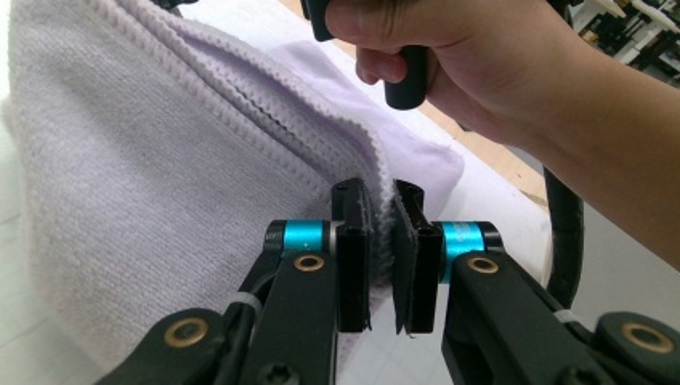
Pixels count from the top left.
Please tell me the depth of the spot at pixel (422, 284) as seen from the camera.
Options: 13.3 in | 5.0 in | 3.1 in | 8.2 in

3.1 in

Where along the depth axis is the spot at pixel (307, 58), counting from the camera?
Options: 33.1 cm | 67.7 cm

33.1 cm

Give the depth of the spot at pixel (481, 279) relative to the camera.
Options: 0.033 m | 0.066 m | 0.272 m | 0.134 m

0.066 m

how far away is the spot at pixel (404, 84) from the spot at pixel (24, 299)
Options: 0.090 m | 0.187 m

0.187 m

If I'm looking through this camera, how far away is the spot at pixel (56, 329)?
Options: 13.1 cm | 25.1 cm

13.1 cm

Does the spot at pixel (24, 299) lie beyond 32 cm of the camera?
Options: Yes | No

No

